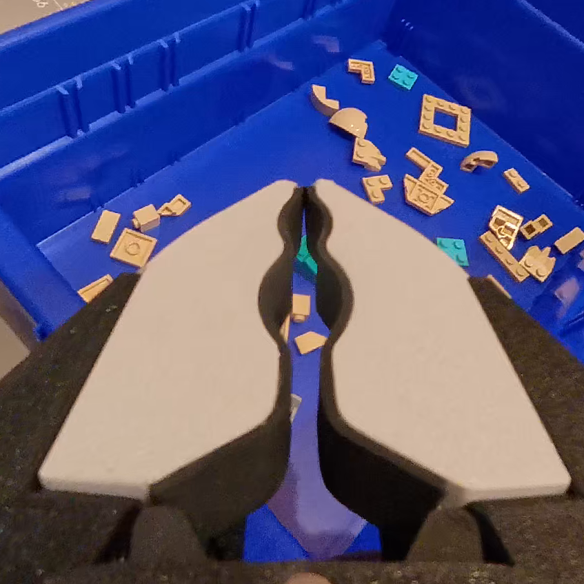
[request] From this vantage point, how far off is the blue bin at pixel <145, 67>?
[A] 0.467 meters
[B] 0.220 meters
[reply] B
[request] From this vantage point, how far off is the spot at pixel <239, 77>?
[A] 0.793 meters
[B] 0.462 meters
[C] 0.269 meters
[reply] C
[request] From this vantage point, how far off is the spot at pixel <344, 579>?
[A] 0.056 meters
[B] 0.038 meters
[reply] A
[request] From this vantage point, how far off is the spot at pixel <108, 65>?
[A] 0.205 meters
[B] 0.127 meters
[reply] A
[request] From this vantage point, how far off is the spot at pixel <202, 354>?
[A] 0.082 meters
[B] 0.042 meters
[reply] A
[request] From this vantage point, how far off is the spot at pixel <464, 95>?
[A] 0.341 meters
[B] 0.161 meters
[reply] A
